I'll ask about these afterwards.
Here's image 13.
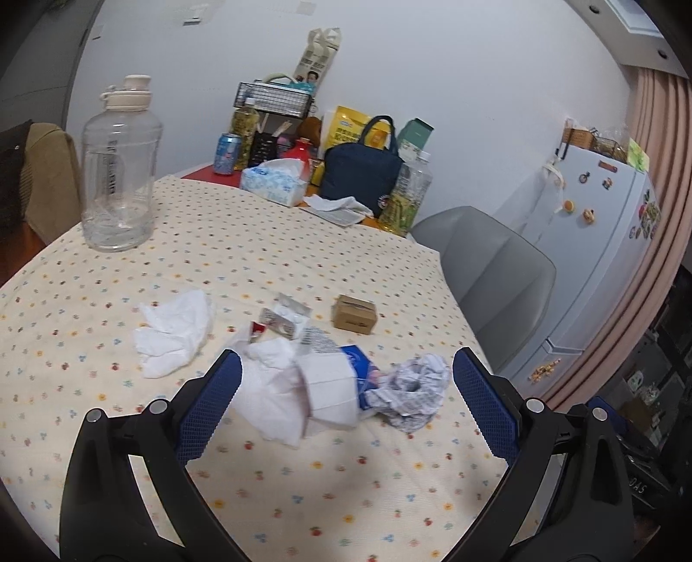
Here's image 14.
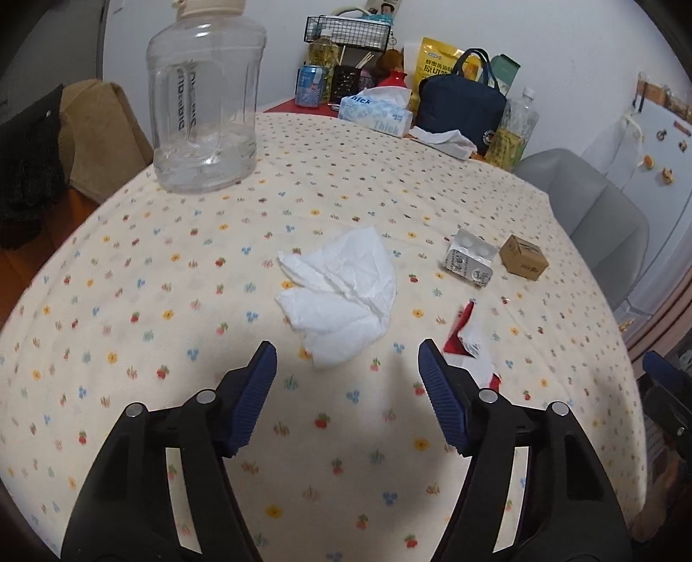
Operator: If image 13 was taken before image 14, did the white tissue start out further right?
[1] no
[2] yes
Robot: 1
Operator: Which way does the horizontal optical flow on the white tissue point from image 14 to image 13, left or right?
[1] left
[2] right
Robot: 1
